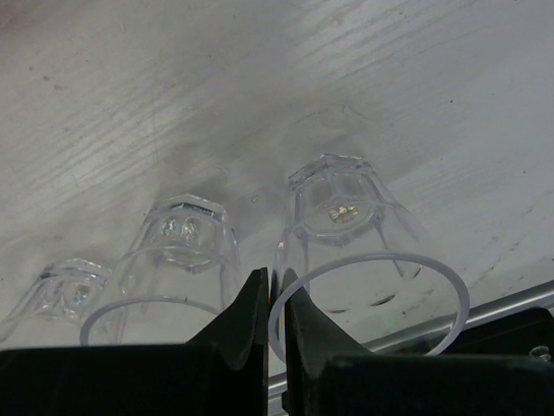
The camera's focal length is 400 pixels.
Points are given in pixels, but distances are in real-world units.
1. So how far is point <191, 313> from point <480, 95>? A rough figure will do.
around 196 mm
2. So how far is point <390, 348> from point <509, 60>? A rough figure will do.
around 197 mm
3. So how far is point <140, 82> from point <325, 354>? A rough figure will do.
around 130 mm
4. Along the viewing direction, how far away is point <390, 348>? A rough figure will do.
around 278 mm
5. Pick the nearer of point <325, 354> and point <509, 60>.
point <325, 354>
